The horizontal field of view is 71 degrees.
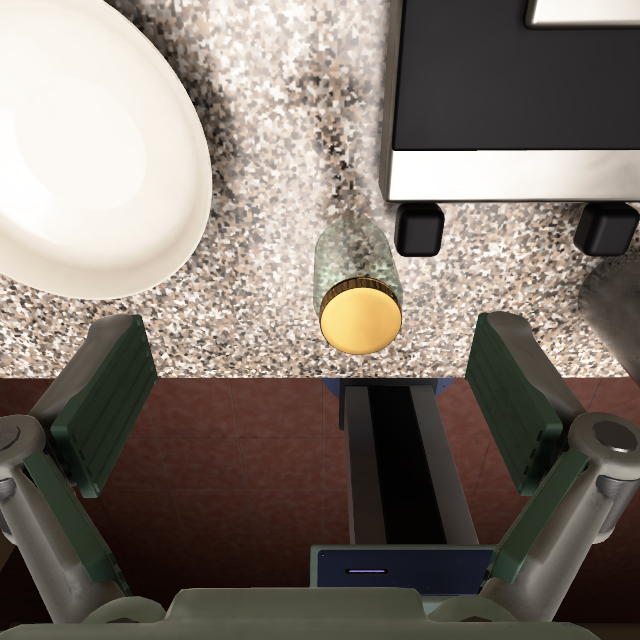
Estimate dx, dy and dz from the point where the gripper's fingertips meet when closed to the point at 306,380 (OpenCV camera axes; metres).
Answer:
(-0.048, 0.221, 1.561)

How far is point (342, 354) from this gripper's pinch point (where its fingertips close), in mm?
356

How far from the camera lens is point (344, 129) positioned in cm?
36.3

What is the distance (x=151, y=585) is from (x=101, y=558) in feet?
9.938

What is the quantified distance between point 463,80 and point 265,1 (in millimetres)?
150

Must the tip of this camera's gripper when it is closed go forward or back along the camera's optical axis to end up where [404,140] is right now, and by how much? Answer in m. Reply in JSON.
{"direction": "forward", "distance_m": 0.182}

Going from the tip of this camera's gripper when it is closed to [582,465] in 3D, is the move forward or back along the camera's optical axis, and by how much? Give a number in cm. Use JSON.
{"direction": "back", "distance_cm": 5.2}

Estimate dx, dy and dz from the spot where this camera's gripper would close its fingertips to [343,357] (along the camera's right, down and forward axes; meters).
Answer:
(0.029, 0.034, 0.356)

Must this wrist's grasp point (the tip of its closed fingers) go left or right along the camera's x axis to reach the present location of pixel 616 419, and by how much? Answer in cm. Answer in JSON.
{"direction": "right", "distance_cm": 6.4}

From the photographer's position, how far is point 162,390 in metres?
1.728

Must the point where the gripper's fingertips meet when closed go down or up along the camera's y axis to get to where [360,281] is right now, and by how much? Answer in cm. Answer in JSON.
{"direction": "up", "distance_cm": 3.4}

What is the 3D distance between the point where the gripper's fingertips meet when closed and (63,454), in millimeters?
69

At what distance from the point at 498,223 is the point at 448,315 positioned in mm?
104

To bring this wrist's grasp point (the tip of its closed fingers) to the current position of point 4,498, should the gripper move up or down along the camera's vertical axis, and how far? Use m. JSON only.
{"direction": "down", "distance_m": 0.027}

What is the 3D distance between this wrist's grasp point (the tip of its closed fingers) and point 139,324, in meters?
0.050

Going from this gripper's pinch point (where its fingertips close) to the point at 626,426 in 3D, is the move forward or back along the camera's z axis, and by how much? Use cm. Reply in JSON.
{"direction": "back", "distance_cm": 4.5}

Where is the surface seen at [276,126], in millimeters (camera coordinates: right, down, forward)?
(-35, -156, 362)

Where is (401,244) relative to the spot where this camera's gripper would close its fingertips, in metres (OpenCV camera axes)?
(0.067, -0.067, 0.219)

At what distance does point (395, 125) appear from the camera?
0.313 metres

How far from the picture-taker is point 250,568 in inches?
96.27
